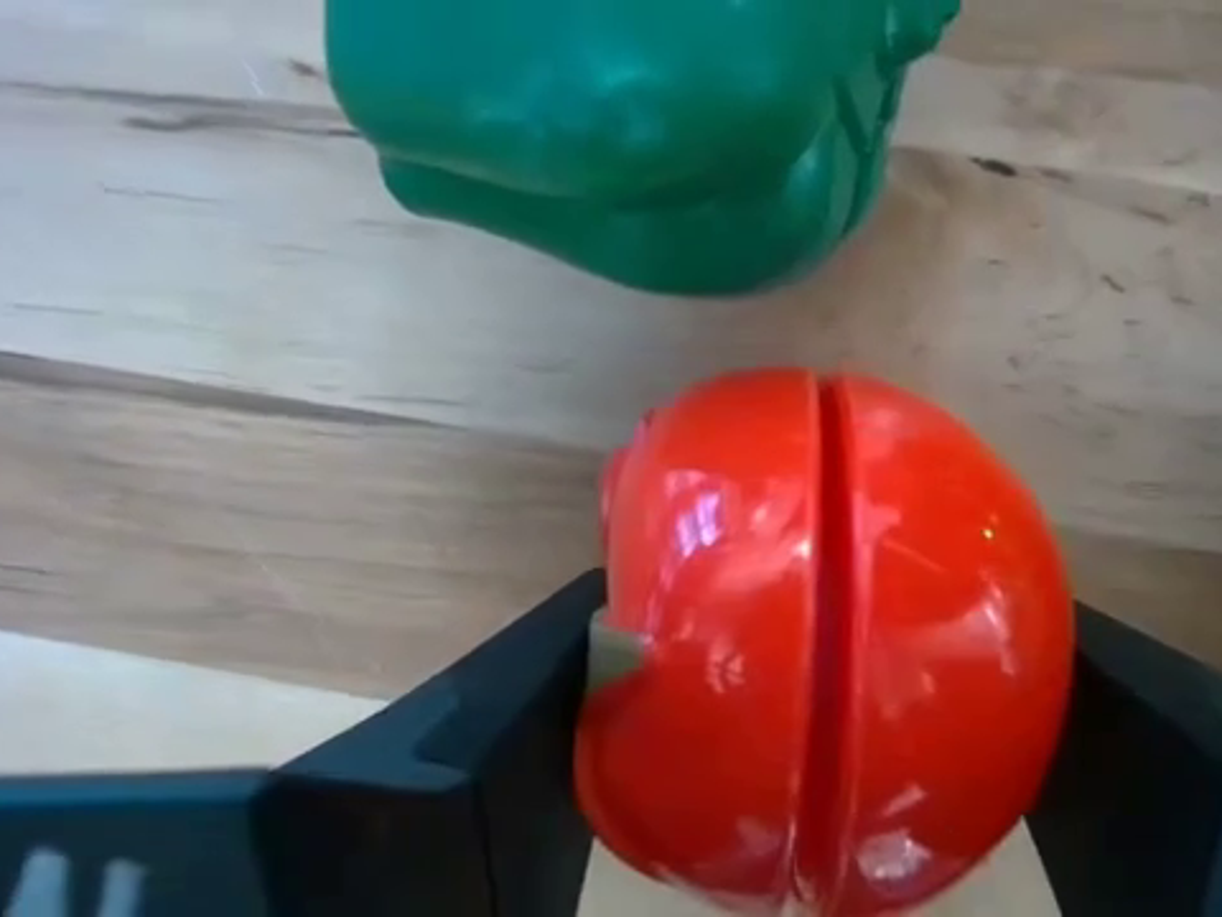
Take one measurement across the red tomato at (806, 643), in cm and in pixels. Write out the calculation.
Physical span ≈ 4.3 cm
Edges: (610, 623), (1071, 671)
Span in the image = sqrt((1071 - 610)^2 + (671 - 623)^2) = 463 px
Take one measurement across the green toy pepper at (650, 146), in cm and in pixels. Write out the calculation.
Physical span ≈ 4.7 cm
Edges: (378, 146), (887, 146)
Span in the image = 887 - 378 = 509 px
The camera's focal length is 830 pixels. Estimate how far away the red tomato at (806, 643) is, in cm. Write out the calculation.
Distance = focal length * physical span / span in the image = 830 * 4.3 / 463 = 7.7 cm
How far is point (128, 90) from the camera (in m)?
0.110
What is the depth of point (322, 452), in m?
0.120
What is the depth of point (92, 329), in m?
0.118
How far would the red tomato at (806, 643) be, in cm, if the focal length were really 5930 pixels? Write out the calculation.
Distance = focal length * physical span / span in the image = 5930 * 4.3 / 463 = 55.1 cm
